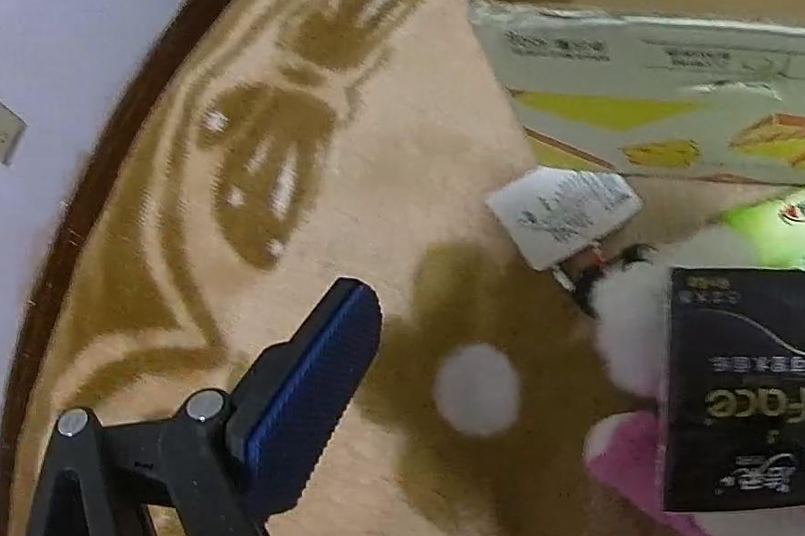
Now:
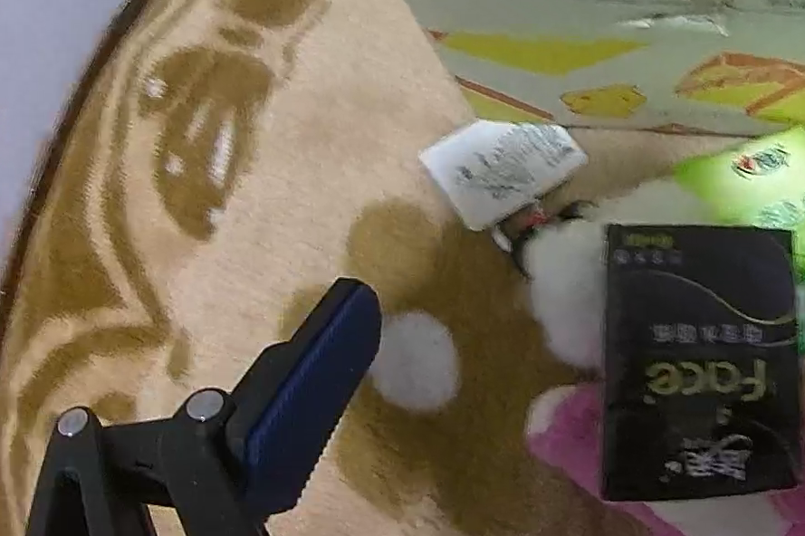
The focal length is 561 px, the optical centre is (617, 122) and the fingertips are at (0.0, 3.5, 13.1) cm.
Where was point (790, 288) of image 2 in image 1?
out of view
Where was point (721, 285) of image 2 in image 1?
[772, 322]
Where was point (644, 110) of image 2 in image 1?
[698, 162]
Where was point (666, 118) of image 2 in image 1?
[719, 168]
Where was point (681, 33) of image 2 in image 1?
[738, 97]
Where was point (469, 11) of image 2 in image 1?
[548, 74]
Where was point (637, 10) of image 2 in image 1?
[701, 77]
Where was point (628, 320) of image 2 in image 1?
[690, 352]
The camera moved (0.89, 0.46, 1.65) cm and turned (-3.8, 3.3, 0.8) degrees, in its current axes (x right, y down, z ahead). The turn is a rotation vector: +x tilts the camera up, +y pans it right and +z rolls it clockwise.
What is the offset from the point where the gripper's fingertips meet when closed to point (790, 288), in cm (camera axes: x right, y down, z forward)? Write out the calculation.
Same point in image 1: out of view, so can't triangulate
Depth ≈ 12.2 cm
Right of the camera ≈ 4.0 cm
Down from the camera ≈ 3.9 cm
From the fingertips = (right, down, depth) - fingertips = (4.0, 3.9, 12.2) - (0.0, 3.5, 13.1) = (4.0, 0.4, -0.9) cm
Would closing now pinch that exact spot? maybe
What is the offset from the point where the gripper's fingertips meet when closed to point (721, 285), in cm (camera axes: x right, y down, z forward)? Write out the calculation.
Same point in image 1: (772, 322)
Lens distortion: too large to triangulate
Depth ≈ 12.0 cm
Right of the camera = (x - centre x) * depth / focal length = (721 - 617) * 12.0 / 561 = 2.2 cm
Down from the camera = (y - centre y) * depth / focal length = (285 - 122) * 12.0 / 561 = 3.5 cm
From the fingertips = (right, down, depth) - fingertips = (2.2, 3.5, 12.0) - (0.0, 3.5, 13.1) = (2.2, 0.0, -1.1) cm
Would closing now pinch that exact spot? maybe
